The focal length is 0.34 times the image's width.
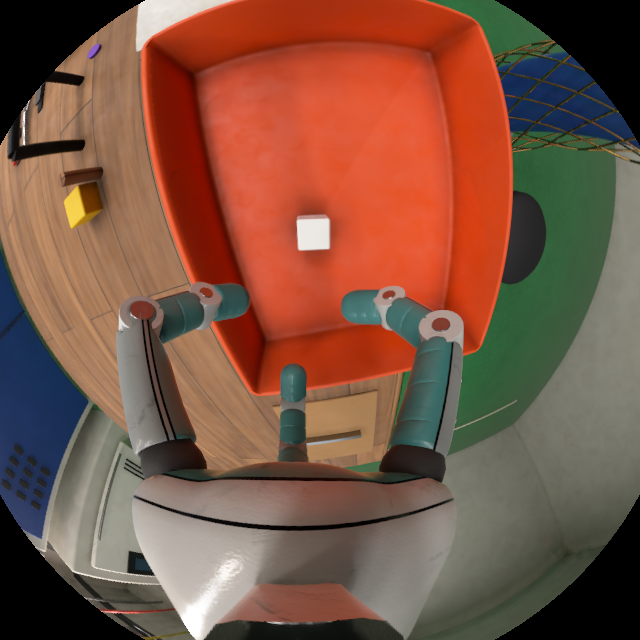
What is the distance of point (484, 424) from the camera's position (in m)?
2.95

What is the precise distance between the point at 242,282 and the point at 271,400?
0.32 metres

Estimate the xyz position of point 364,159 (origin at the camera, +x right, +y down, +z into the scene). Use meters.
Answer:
(0.059, -0.211, 0.231)

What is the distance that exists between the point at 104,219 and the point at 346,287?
0.46 meters

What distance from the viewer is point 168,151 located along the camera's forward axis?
12.9 cm

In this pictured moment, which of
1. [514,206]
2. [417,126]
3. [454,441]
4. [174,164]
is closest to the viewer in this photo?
[174,164]

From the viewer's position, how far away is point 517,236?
530mm

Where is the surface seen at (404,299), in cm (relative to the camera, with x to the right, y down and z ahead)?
(3.8, -0.9, 9.3)

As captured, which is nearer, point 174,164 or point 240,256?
point 174,164

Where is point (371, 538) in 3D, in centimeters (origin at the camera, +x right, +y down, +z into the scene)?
(0.7, 3.0, 1.9)

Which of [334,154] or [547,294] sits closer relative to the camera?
[334,154]

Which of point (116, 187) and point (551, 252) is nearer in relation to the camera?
point (116, 187)

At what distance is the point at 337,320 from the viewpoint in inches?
14.79

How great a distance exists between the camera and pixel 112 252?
26.4cm

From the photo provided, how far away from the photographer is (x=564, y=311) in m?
1.54

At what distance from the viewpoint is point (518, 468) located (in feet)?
8.91

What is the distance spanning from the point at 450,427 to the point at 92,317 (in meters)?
0.66

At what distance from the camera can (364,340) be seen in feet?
1.14

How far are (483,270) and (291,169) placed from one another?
0.953ft

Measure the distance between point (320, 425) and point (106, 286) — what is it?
2.125ft

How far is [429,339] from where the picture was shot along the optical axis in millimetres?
70

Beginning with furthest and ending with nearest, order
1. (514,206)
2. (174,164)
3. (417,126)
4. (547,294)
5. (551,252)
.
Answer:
(547,294) → (551,252) → (514,206) → (417,126) → (174,164)

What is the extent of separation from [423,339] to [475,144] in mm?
291
